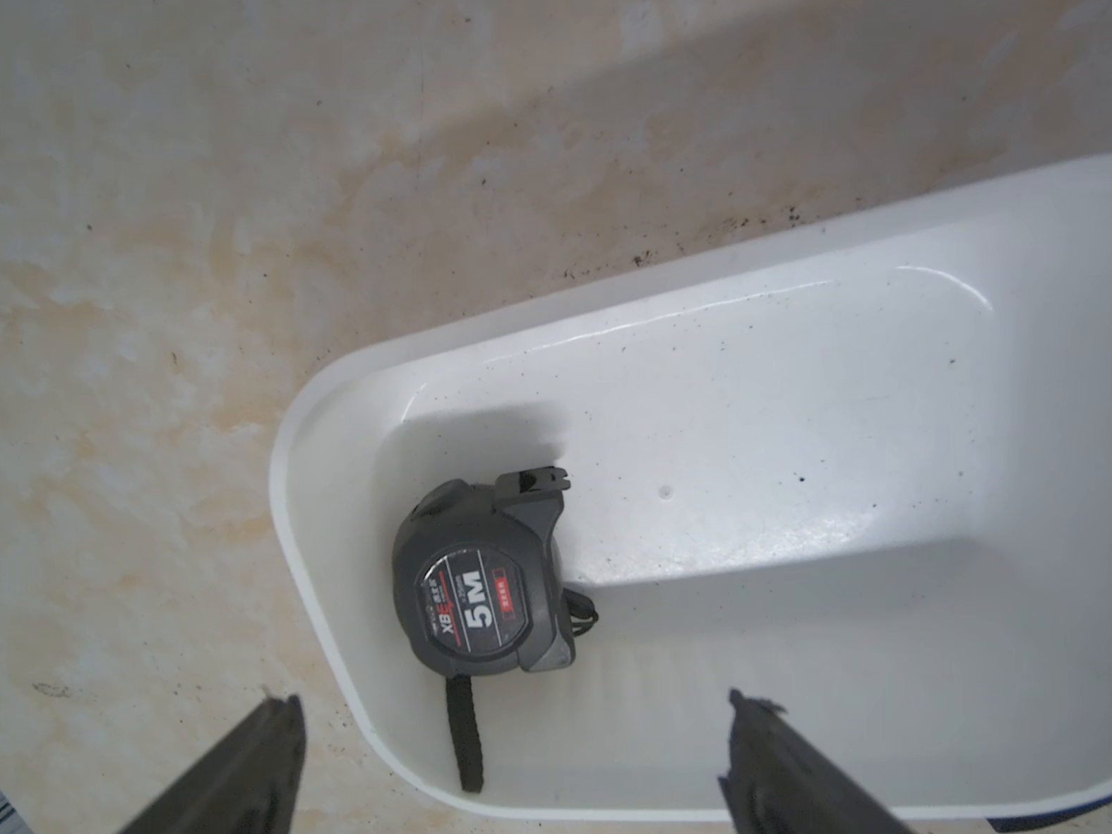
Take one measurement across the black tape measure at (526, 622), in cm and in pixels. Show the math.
Actual size ≈ 7.8 cm
Opposite edges: (412, 646), (594, 609)
Size in the image = √((594 - 412)² + (646 - 609)²) = 186 px
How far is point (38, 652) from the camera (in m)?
0.294
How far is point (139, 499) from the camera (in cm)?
23.8
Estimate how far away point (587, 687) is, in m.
0.203
